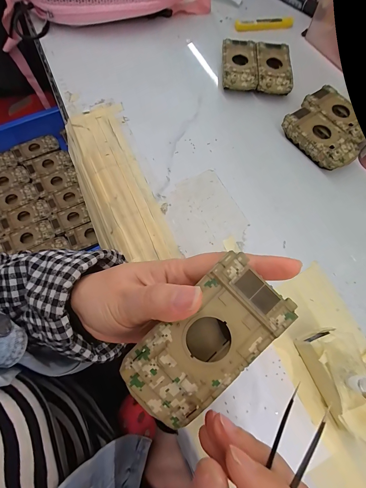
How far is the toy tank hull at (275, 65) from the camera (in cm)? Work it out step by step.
Opposite edges: (274, 43), (274, 94)
True size across the view ≈ 7.7 cm
Size in the image = 94 − 43 = 51 px
Focal length ≈ 250 px
Depth = focal length × true size / size in the image = 250 × 7.7 / 51 = 37.7 cm
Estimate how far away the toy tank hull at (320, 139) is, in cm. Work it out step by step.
Opposite edges: (291, 113), (348, 164)
True size across the view ≈ 10.1 cm
Size in the image = √((348 − 291)² + (164 − 113)²) = 76 px
Depth = focal length × true size / size in the image = 250 × 10.1 / 76 = 33.2 cm
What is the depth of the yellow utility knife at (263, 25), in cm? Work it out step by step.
Opposite edges: (234, 26), (293, 22)
True size across the view ≈ 10.3 cm
Size in the image = √((293 − 234)² + (26 − 22)²) = 59 px
Depth = focal length × true size / size in the image = 250 × 10.3 / 59 = 43.6 cm
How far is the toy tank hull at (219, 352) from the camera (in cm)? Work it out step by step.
Opposite edges: (140, 406), (265, 281)
True size across the view ≈ 10.2 cm
Size in the image = √((265 − 140)² + (406 − 281)²) = 177 px
Depth = focal length × true size / size in the image = 250 × 10.2 / 177 = 14.4 cm
